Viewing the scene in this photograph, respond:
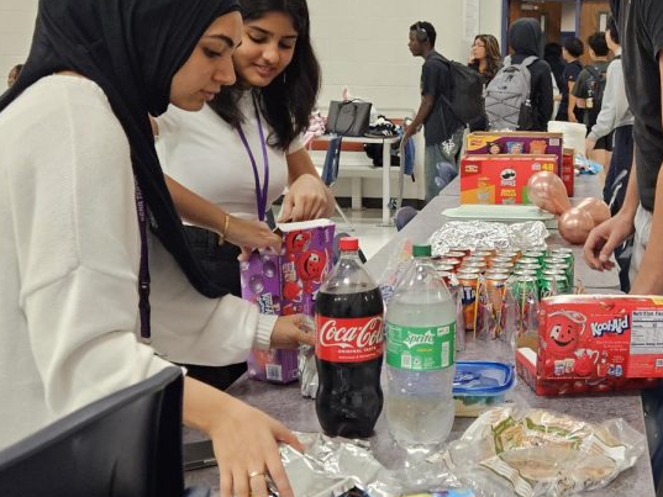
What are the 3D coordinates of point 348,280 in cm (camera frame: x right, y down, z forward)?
(3, 5, 140)

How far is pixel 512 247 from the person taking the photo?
205 cm

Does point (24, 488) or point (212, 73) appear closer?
point (24, 488)

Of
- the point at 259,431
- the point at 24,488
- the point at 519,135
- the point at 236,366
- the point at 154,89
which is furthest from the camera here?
the point at 519,135

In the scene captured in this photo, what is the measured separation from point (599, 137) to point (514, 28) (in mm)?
1140

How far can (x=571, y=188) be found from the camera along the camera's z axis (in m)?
3.31

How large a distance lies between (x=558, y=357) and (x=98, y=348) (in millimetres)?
753

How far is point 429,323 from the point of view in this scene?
4.39ft

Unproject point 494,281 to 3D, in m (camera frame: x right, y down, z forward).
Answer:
(0.34, 0.07, 1.85)

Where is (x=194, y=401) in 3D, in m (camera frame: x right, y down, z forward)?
(-0.16, 0.18, 1.11)

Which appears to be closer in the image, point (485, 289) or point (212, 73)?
point (212, 73)

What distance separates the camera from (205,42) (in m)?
1.33

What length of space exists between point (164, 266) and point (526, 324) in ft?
2.50

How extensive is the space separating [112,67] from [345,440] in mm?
614

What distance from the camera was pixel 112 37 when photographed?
4.09ft

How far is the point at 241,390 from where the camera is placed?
164cm

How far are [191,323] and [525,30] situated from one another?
5503mm

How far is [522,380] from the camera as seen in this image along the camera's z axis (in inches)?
63.4

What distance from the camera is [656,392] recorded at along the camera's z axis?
1.61 m

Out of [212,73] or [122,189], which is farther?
[212,73]

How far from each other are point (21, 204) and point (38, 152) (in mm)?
62

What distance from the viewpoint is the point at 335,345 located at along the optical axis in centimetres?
133

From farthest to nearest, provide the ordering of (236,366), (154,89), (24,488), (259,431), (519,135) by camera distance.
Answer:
(519,135)
(236,366)
(154,89)
(259,431)
(24,488)
